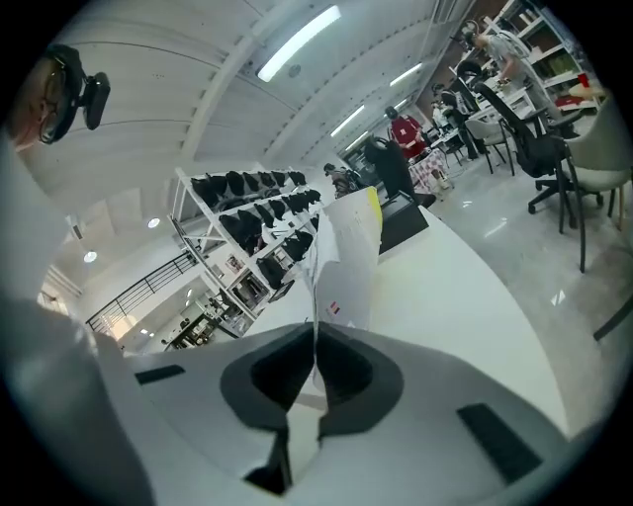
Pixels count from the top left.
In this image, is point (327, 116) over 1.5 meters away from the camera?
Yes.
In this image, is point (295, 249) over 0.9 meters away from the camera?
Yes.
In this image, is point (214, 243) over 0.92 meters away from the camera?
Yes.
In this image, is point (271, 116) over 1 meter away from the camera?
Yes.
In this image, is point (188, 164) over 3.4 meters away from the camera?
No.
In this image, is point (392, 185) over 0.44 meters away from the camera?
Yes.
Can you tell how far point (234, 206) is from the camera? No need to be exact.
Approximately 1.3 meters.
